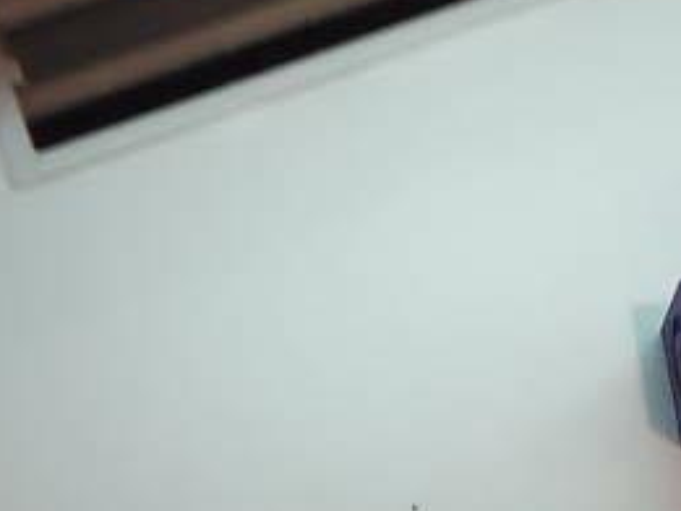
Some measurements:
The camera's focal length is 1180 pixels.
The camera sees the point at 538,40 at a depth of 531 mm.
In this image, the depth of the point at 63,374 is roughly 492 mm.
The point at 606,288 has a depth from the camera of 481 mm.
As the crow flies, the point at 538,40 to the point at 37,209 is 233 mm.
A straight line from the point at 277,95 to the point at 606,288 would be 170 mm long.
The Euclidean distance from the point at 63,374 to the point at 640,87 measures 274 mm.
